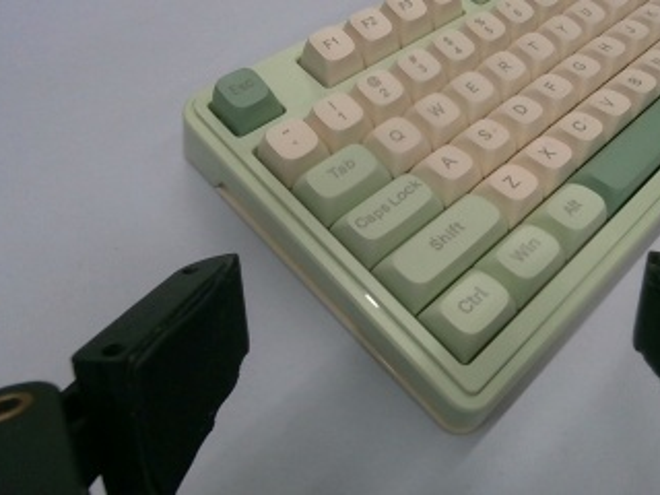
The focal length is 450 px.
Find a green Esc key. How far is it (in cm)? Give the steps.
Location: (246, 106)
Endpoints: (225, 77), (259, 126)
Size in pixels = sqrt((259 - 225)**2 + (126 - 77)**2) = 60 px
Actual size ~ 1.9 cm
Distance from the camera = focal length * actual size / size in pixels = 450 * 1.9 / 60 = 14.2 cm
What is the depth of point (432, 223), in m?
0.13
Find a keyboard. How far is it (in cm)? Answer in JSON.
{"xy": [458, 151], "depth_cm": 14.7}
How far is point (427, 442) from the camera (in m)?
0.13
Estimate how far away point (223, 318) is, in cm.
8.2
